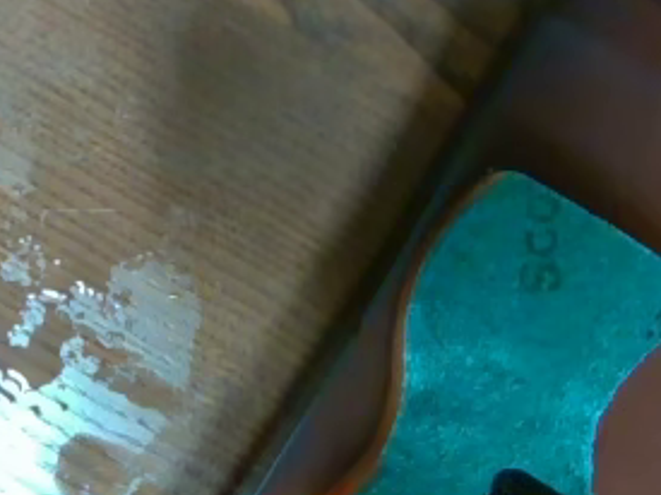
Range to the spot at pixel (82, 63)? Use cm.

Looks like 22.4 centimetres.

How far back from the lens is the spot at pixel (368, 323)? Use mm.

Approximately 244 millimetres.

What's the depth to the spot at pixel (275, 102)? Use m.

Depth: 0.237 metres.

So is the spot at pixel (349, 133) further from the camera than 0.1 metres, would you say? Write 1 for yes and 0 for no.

1

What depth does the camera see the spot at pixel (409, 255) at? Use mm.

The camera is 244 millimetres from the spot at pixel (409, 255).

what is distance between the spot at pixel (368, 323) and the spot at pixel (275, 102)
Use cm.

Around 7.3 centimetres.

